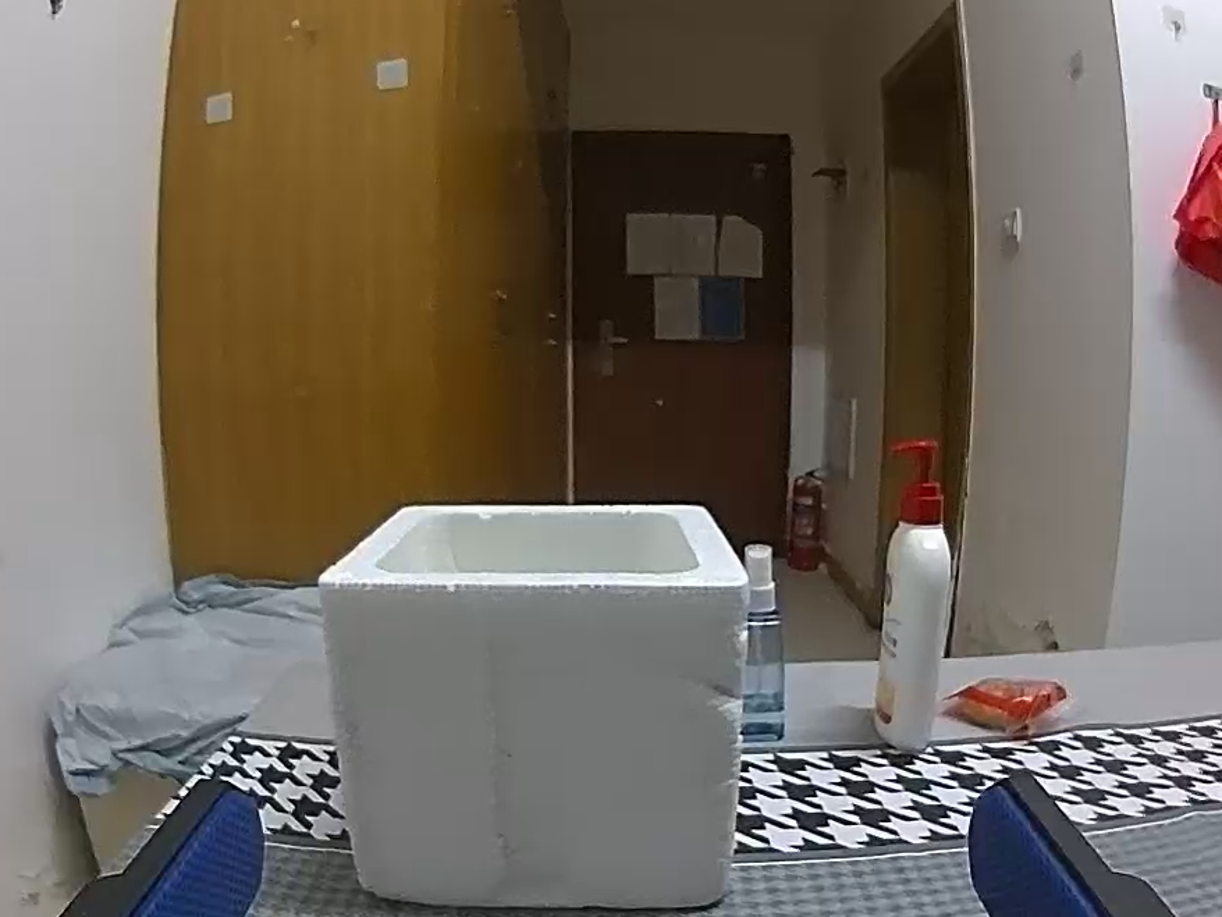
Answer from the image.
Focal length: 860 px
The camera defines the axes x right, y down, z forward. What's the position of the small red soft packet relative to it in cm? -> (27.5, 11.9, 54.4)
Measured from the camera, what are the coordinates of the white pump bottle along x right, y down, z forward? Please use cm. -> (18.8, 5.7, 51.2)
